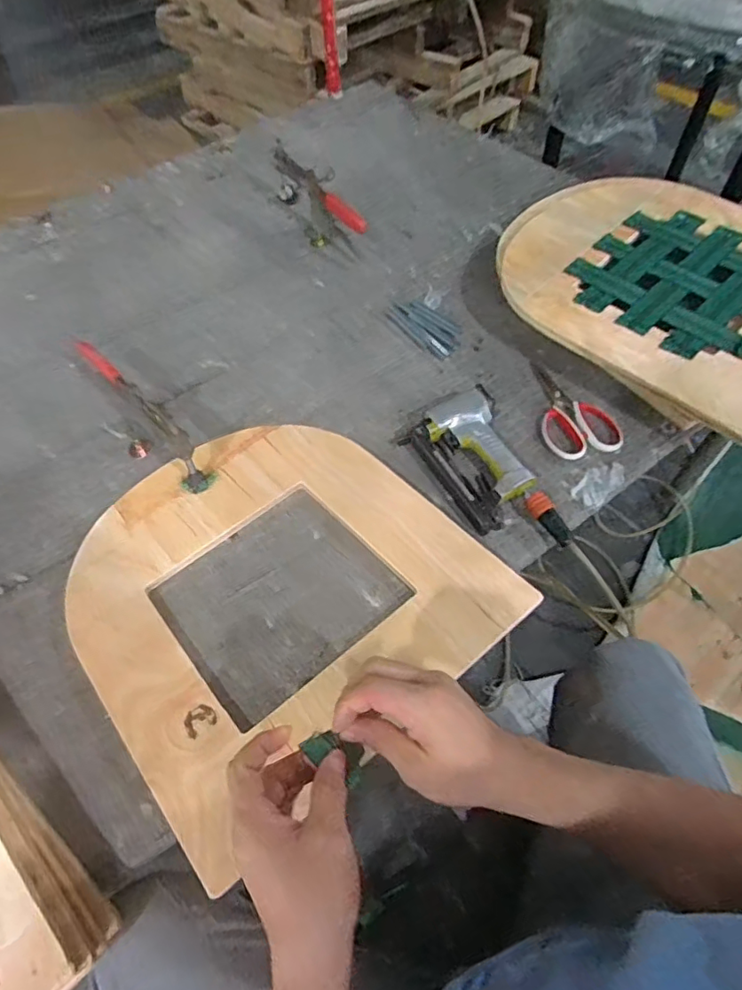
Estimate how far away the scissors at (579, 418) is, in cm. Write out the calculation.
Edge pixels: (532, 371), (623, 435)
Actual size parallel to the image plane ~ 15.8 cm
Apparent size = sqrt((623 - 532)**2 + (435 - 371)**2) = 111 px
Focal length ~ 560 px
Depth = focal length * actual size / apparent size = 560 * 15.8 / 111 = 79.7 cm
